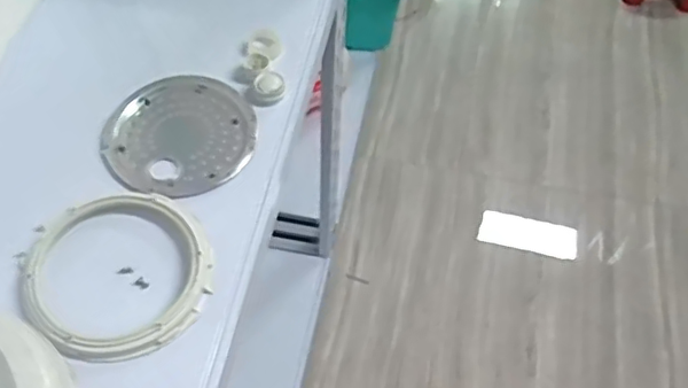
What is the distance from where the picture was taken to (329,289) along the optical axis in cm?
173.1

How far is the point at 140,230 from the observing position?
2.325 ft

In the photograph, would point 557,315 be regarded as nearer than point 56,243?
No

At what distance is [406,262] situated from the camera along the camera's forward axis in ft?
6.11

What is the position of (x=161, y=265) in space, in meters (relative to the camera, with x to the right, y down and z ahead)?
(-0.199, 0.079, 0.686)

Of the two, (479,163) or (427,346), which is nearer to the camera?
(427,346)

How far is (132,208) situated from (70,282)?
0.11 metres

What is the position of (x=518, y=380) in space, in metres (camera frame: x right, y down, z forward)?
(0.446, 0.484, 1.658)

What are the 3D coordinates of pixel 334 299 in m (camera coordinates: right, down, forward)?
(-0.028, 0.289, 1.735)

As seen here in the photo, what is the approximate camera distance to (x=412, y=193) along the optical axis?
78.89 inches

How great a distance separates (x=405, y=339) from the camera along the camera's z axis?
171.0 centimetres

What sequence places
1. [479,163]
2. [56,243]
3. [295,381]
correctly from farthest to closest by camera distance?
[479,163] → [295,381] → [56,243]

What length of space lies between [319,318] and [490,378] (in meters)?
0.46

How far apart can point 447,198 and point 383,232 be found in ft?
0.83

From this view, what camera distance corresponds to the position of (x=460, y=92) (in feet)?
7.17

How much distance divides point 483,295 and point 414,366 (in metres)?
0.27

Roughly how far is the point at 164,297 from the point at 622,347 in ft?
4.74

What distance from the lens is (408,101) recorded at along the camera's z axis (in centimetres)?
205.7

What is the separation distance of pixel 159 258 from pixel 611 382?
1.45m

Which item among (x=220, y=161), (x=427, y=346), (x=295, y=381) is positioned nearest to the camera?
(x=220, y=161)

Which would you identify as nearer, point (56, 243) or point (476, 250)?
point (56, 243)

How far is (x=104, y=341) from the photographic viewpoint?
61.3 centimetres

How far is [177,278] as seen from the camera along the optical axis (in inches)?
26.66
